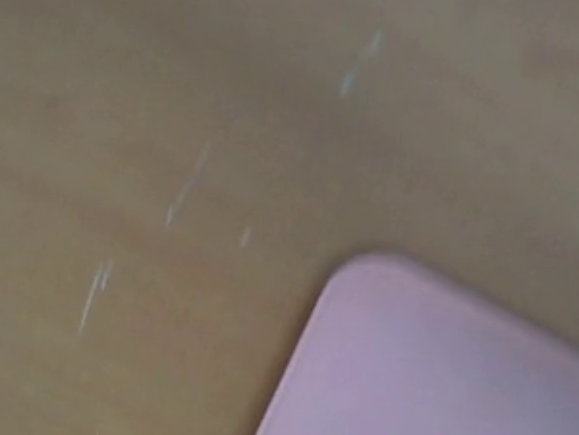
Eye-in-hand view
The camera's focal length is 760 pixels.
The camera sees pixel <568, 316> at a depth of 41.8 centimetres.
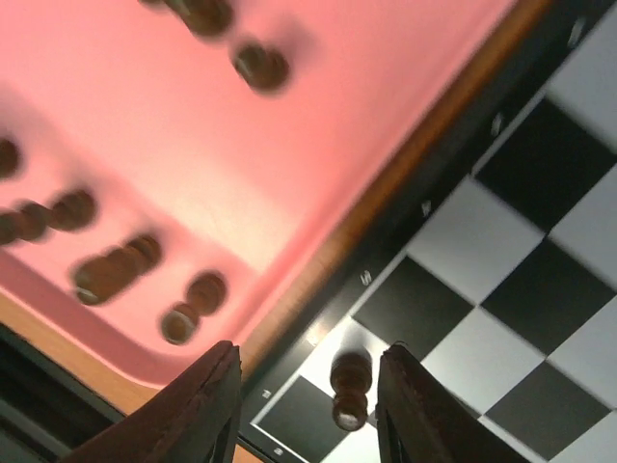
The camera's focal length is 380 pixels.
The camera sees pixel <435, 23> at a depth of 12.3 centimetres.
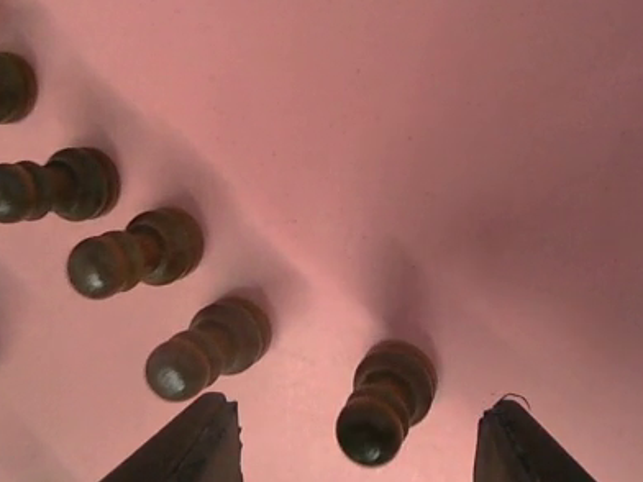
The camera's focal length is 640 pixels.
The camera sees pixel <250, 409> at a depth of 13.9 centimetres.
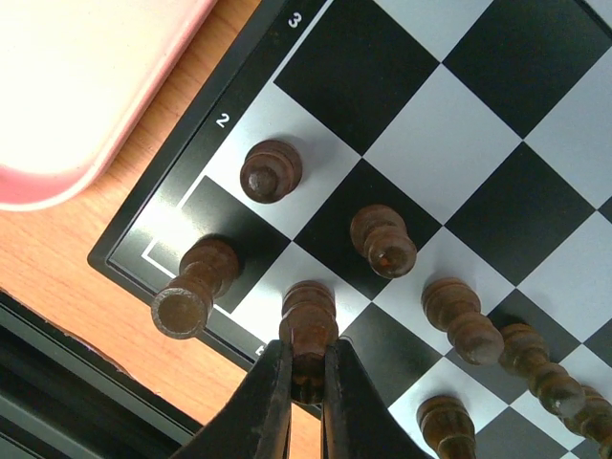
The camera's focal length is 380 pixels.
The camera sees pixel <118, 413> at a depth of 17.3 centimetres.
